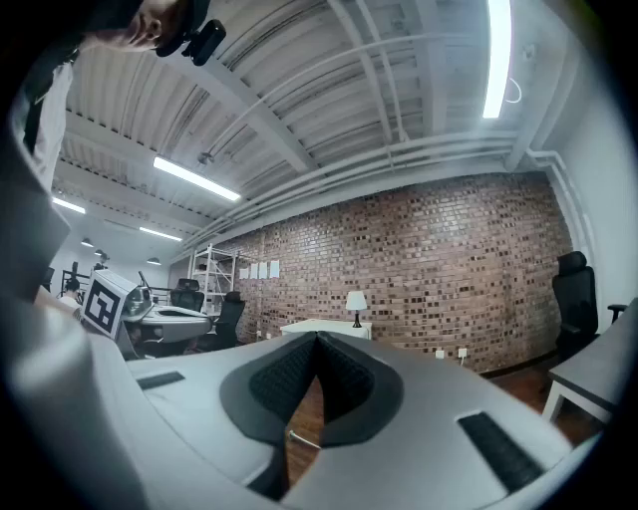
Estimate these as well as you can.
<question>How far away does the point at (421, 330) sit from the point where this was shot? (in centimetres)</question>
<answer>Around 123.1 cm.</answer>
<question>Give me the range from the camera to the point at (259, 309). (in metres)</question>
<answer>Around 2.316 m.</answer>
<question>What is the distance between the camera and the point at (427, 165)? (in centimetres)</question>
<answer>Around 148.3 cm.</answer>
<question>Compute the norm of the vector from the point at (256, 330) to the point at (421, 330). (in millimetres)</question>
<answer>Around 2381 mm.</answer>
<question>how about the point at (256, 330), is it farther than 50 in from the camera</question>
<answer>Yes.</answer>
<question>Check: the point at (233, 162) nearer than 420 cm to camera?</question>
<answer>Yes.</answer>
